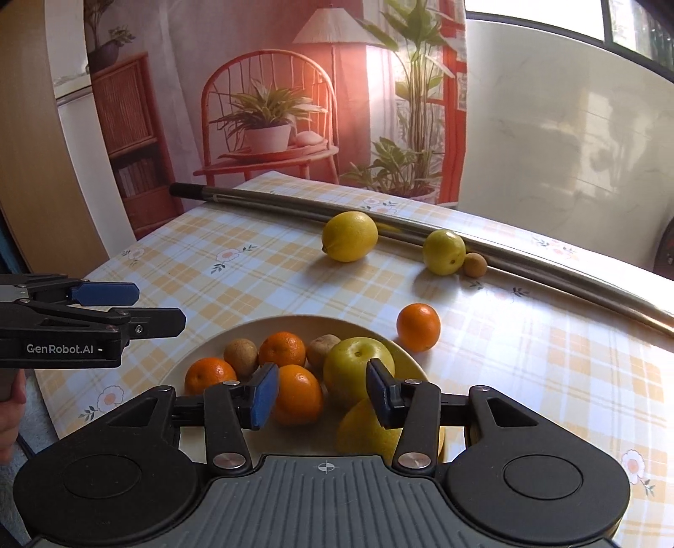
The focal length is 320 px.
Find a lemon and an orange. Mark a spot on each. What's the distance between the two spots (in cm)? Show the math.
Lemon: pixel (349, 236), depth: about 32.1 cm
Orange: pixel (418, 321), depth: about 23.5 cm
Difference in the image plane: about 9.2 cm
Depth difference = 32.1 - 23.5 = 8.6 cm
Distance = sqrt(difference in the image plane^2 + depth difference^2) = sqrt(9.2^2 + 8.6^2) = 12.6 cm
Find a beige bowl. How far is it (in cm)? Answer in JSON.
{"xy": [253, 326], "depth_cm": 24.7}
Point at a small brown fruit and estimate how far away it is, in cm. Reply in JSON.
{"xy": [475, 264], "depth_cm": 30.1}
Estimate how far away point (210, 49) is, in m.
0.660
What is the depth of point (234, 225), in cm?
45.4
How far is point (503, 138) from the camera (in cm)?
103.2
